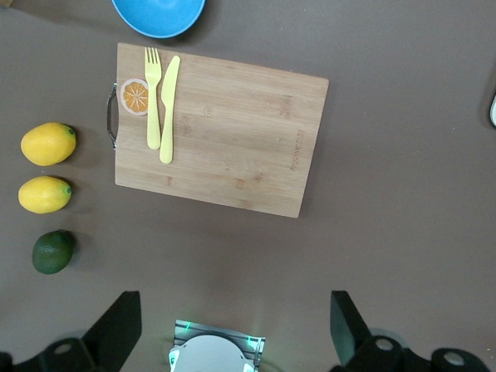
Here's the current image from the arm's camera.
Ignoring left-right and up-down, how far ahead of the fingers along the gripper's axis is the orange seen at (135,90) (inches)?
14.1 inches.
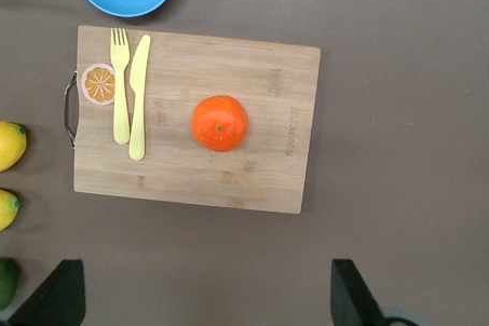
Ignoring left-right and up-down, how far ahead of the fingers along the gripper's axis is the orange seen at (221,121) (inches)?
14.1 inches.
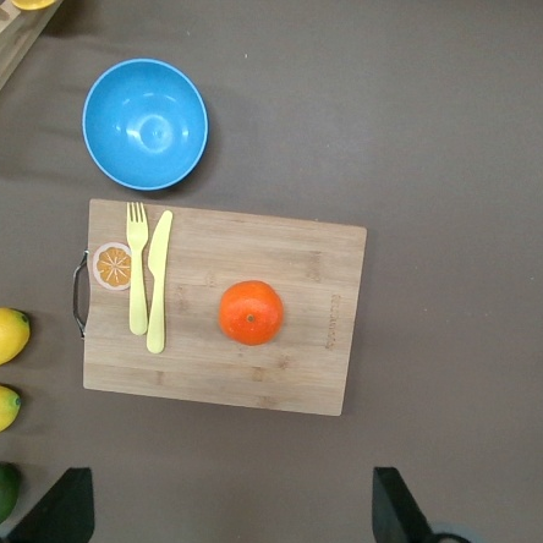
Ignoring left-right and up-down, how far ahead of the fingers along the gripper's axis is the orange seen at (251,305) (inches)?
14.0 inches.
